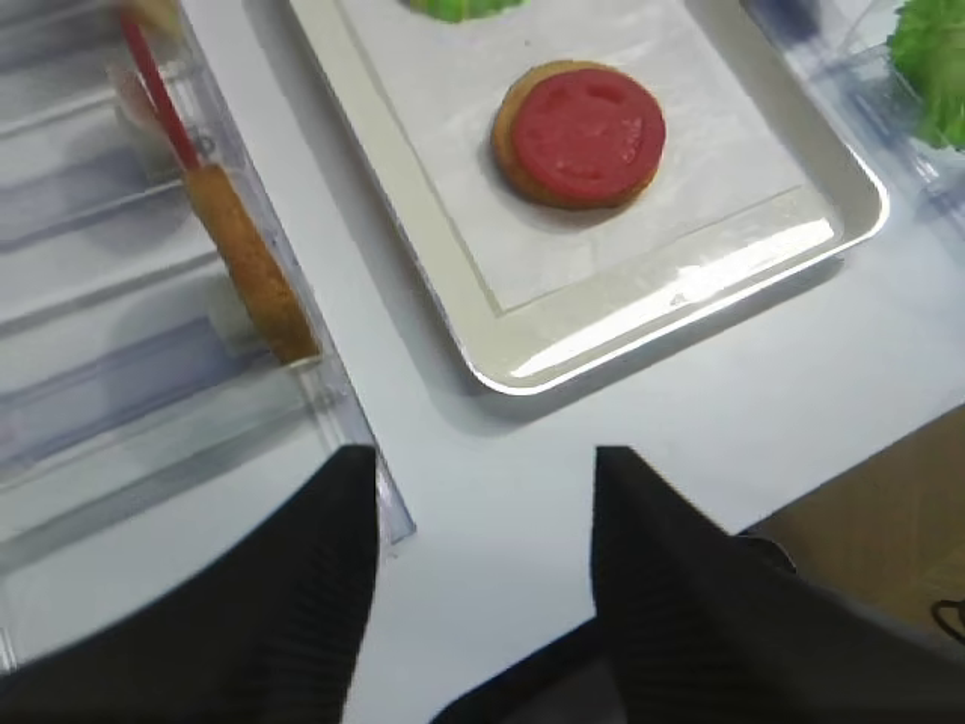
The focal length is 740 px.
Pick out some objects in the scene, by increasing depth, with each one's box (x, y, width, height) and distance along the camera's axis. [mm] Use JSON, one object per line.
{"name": "red and brown stick", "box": [121, 9, 199, 355], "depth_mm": 291}
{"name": "clear plastic organizer", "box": [0, 0, 374, 554], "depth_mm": 370}
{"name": "white tray", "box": [291, 0, 596, 395], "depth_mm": 447}
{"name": "clear plastic container", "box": [838, 0, 127, 193], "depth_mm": 466}
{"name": "clear plastic organizer", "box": [745, 0, 220, 229], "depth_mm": 480}

